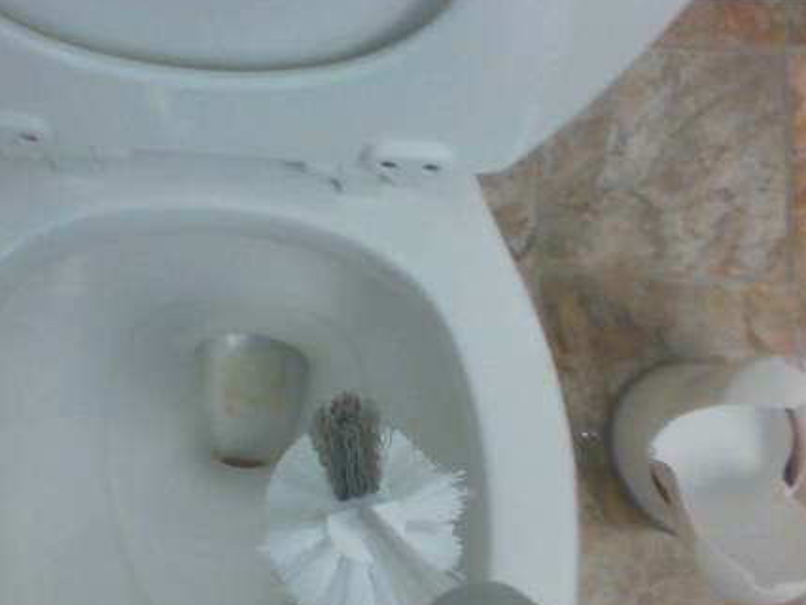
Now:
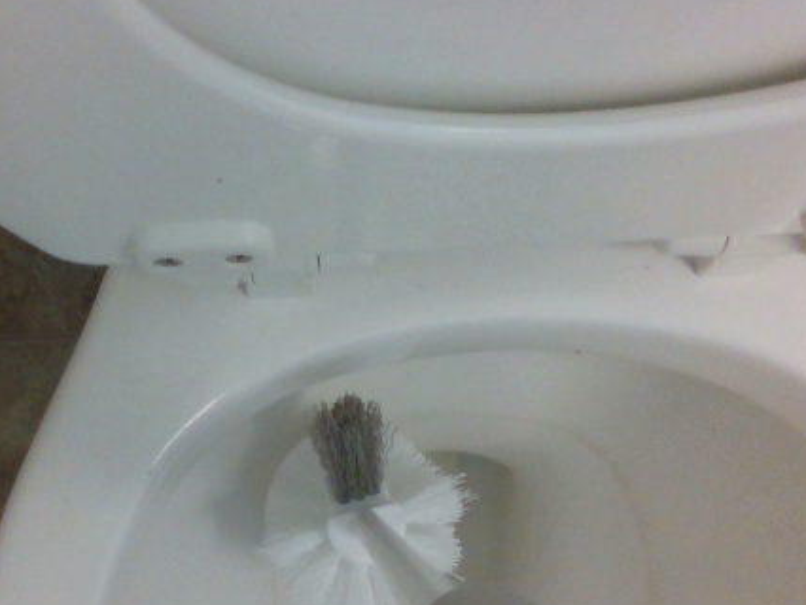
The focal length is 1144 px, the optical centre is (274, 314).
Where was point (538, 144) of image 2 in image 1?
[181, 85]
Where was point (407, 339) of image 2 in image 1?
[157, 212]
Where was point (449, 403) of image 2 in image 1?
[240, 287]
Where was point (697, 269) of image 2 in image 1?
[338, 189]
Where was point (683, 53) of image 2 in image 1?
[249, 41]
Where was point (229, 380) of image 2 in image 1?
[40, 223]
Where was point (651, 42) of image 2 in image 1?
[228, 32]
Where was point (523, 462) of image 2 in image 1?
[307, 346]
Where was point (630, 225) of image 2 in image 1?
[265, 147]
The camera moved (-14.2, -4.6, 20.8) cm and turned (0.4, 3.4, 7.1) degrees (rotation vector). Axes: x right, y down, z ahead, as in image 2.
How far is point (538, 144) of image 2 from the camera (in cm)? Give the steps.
Same point in image 1: (181, 85)
Lens distortion: small
Without the rotation = (181, 85) rotated by (-0.4, -3.4, -7.1) degrees = (85, 109)
Shift in x = 85 − 538 = -453 px
Pixels from centre = 85 − 274 = -189 px
Depth = (focal length × move right − pixels from centre × move ahead) / shift = (1144 × (-14.2) − (-189) × 20.8) / (-453) = (-16244.8 − (-3931.2)) / (-453) = -12313.6 / (-453) = 27.2 cm
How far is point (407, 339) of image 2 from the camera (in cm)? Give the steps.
Same point in image 1: (157, 212)
Lens distortion: small
Without the rotation = (157, 212) rotated by (-0.4, -3.4, -7.1) degrees = (77, 239)
Shift in x = 77 − 407 = -330 px
Pixels from centre = 77 − 274 = -197 px
Depth = (focal length × move right − pixels from centre × move ahead) / shift = (1144 × (-14.2) − (-197) × 20.8) / (-330) = (-16244.8 − (-4097.6)) / (-330) = -12147.2 / (-330) = 36.8 cm
